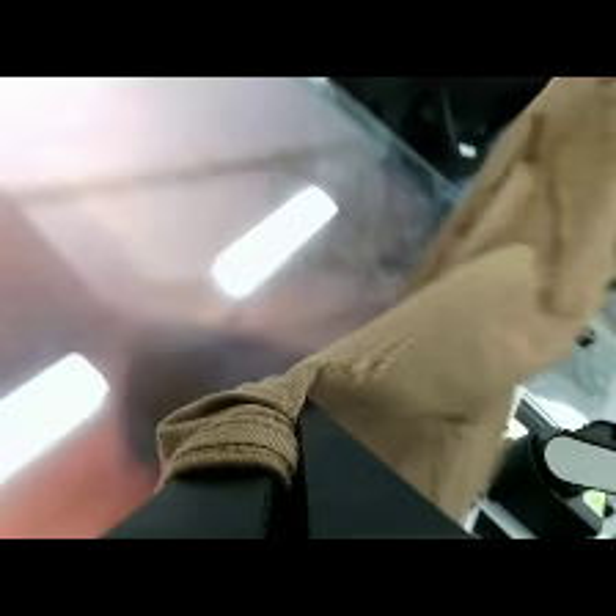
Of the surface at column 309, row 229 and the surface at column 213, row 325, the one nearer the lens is the surface at column 213, row 325.
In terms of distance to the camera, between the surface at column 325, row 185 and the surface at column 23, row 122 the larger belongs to the surface at column 325, row 185.
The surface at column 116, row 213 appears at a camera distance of 0.811 meters.
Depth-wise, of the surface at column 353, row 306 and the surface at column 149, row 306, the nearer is the surface at column 149, row 306.
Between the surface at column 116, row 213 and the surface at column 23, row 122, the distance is 0.169 meters.
